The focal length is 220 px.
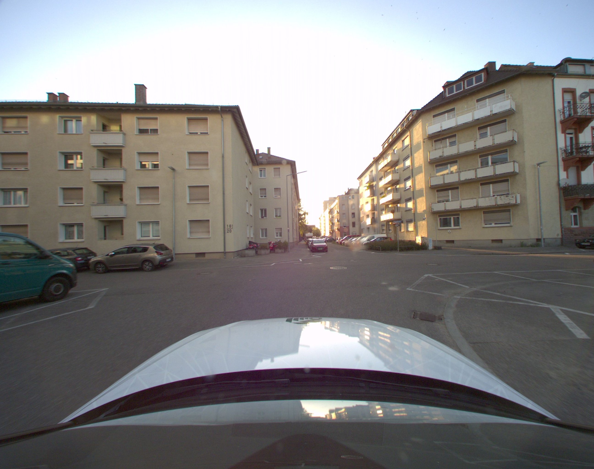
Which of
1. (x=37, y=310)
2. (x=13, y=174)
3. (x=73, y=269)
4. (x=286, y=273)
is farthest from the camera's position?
(x=13, y=174)

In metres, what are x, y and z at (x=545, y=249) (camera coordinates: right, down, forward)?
(19.27, 1.29, 17.52)

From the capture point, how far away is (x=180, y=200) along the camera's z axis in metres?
17.7

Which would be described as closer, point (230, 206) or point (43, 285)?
point (43, 285)

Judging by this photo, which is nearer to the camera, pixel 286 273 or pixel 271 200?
pixel 286 273

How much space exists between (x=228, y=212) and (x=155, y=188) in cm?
599

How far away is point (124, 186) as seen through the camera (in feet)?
57.4

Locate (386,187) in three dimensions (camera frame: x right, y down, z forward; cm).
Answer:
(1410, -739, 3651)

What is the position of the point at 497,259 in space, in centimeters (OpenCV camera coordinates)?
(1116, 147, 1263)

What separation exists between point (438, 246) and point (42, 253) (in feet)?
95.7

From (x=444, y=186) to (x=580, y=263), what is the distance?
16.0 metres

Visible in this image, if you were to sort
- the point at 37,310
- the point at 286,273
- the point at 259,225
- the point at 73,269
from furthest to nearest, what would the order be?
1. the point at 259,225
2. the point at 286,273
3. the point at 73,269
4. the point at 37,310

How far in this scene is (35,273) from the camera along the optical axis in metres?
5.71

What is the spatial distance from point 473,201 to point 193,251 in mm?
25924

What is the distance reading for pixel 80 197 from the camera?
17.5 metres

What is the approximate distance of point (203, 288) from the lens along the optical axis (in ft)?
22.5

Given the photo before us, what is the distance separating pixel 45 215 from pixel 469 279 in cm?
2712

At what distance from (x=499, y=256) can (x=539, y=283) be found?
9.56 meters

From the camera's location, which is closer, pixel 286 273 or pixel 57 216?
pixel 286 273

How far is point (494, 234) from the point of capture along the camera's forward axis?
21.5m

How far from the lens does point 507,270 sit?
889 cm

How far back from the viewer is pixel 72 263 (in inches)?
273

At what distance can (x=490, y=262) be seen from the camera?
36.8 ft
